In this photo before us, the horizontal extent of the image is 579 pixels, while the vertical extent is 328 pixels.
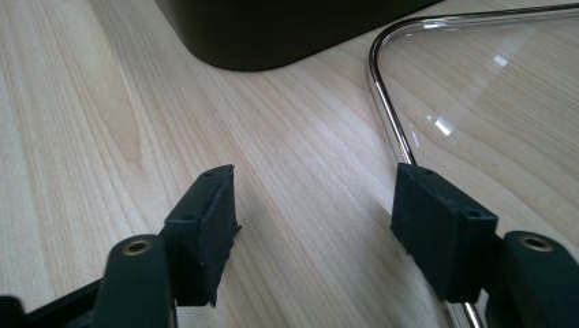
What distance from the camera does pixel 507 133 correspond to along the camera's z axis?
126mm

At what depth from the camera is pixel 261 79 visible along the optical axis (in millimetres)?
145

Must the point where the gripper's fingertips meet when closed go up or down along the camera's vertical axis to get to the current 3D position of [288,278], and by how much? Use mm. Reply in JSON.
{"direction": "down", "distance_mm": 31}

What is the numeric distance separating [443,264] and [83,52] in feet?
0.621

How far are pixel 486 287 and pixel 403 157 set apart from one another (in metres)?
0.063

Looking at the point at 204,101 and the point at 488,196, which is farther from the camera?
the point at 204,101

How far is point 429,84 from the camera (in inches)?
5.57

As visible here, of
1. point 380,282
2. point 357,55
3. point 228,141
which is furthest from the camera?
point 357,55

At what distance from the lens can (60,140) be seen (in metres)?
0.127

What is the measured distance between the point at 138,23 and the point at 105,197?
111 millimetres

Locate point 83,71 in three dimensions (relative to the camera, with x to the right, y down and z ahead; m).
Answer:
(-0.104, -0.047, 0.150)

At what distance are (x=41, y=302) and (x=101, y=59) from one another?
4.63 inches

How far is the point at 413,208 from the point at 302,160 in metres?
0.052

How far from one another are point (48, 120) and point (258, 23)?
0.104m

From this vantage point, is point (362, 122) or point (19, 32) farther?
point (19, 32)

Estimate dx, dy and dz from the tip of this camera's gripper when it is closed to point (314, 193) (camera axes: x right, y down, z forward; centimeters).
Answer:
(0.1, 0.5, 0.1)

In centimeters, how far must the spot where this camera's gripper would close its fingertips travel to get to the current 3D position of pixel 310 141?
2.1

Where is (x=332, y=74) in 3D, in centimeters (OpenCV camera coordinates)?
(2.1, -4.4, 14.6)

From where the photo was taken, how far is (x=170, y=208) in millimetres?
110

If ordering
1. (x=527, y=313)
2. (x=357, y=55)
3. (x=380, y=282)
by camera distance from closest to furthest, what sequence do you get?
(x=527, y=313)
(x=380, y=282)
(x=357, y=55)

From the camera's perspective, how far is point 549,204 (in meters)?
0.109

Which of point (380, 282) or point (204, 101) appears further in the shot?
point (204, 101)

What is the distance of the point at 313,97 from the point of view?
5.44 inches

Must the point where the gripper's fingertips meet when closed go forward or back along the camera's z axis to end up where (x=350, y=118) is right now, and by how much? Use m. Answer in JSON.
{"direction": "forward", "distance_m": 0.019}

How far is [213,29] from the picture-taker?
0.422ft

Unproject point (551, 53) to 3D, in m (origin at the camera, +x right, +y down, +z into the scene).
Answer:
(0.135, -0.056, 0.152)

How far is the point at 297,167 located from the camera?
11.9 cm
